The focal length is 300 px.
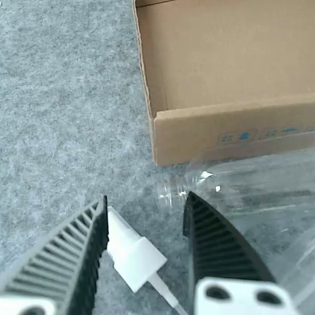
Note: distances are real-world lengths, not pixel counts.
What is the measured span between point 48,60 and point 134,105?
0.300 ft

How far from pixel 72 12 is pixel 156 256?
229 mm

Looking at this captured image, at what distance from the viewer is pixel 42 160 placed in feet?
0.721

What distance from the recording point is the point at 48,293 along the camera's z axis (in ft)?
0.247

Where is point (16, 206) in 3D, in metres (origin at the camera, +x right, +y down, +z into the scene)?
(-0.102, 0.035, 0.208)

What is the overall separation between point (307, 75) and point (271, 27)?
5.3cm

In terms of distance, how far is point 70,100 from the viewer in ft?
0.779

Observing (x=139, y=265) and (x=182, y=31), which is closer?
(x=139, y=265)

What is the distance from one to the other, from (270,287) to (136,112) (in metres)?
0.173

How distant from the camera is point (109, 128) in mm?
226

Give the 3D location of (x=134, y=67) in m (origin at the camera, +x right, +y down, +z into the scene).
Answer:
(-0.019, -0.074, 0.245)

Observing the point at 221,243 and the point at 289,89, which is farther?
the point at 289,89

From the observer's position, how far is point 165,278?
0.608ft

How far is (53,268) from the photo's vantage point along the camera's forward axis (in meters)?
0.083

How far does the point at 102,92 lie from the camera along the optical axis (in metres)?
0.238

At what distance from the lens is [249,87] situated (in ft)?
0.772

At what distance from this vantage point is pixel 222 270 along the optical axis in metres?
0.085

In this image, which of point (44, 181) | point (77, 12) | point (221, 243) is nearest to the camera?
point (221, 243)

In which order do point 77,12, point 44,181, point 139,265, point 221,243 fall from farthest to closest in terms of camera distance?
point 77,12 > point 44,181 > point 139,265 > point 221,243

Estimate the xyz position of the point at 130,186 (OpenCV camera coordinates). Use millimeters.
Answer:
(-19, 21, 208)

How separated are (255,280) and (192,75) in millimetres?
188

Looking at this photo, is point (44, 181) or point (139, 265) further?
point (44, 181)

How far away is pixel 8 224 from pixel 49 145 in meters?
0.063
